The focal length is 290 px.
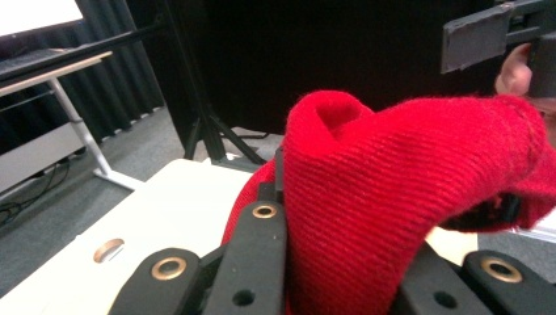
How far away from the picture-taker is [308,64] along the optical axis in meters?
1.256

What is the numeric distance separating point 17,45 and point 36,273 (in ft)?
4.709

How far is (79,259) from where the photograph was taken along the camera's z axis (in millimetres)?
458

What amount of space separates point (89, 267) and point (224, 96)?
1310 mm

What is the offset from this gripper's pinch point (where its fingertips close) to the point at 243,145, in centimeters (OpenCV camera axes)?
(-20.6, -8.1, 149.3)

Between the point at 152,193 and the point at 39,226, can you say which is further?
the point at 39,226

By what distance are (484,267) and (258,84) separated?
57.89 inches

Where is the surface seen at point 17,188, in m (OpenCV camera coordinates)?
(-1.639, 0.190, 1.778)

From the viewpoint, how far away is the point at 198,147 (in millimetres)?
1981

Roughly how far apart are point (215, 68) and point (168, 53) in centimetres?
25.9

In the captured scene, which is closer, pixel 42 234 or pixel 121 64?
pixel 42 234

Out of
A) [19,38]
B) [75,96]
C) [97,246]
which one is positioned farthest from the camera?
[75,96]

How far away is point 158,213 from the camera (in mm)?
524

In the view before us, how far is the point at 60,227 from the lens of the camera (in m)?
1.451

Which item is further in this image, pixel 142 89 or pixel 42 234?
pixel 142 89

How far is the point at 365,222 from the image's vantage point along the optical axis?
0.061 m

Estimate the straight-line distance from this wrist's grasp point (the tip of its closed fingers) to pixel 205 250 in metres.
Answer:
0.372

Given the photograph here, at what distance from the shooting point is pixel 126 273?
423mm

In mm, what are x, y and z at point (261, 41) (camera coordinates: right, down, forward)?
(-76, -537, 1309)

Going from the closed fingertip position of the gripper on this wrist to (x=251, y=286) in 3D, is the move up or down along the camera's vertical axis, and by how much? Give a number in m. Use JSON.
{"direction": "down", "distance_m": 0.017}

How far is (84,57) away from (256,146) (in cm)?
103.2

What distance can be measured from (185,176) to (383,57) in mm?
871

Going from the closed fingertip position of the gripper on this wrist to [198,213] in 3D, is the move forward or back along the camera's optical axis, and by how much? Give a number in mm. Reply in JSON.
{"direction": "forward", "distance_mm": 395}

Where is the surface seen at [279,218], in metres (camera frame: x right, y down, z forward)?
(0.000, 0.017, 0.078)

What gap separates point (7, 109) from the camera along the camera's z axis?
159.3 cm

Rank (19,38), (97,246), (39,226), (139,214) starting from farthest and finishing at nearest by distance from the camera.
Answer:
(39,226) → (19,38) → (139,214) → (97,246)

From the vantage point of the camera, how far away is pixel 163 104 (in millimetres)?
2606
